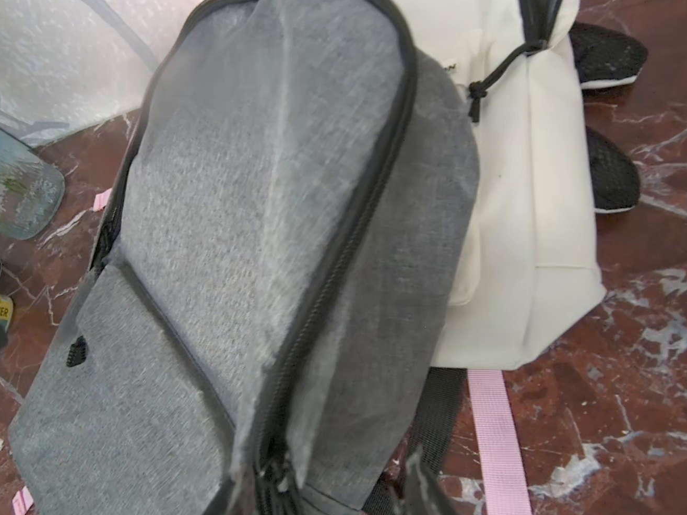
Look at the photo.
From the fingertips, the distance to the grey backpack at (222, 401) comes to 4.3 inches.
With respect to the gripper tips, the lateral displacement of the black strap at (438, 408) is 3.0 inches right.
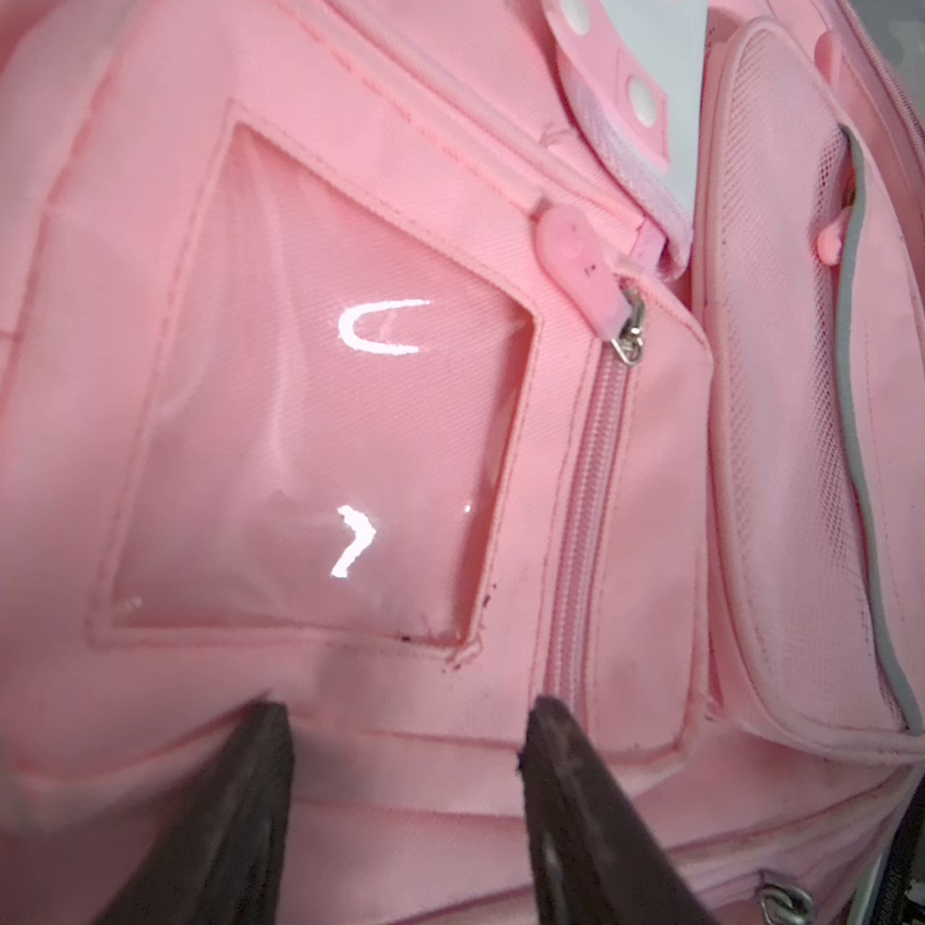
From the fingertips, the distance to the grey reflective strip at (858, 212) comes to 9.3 inches.
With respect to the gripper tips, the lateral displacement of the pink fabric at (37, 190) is 1.7 inches left.
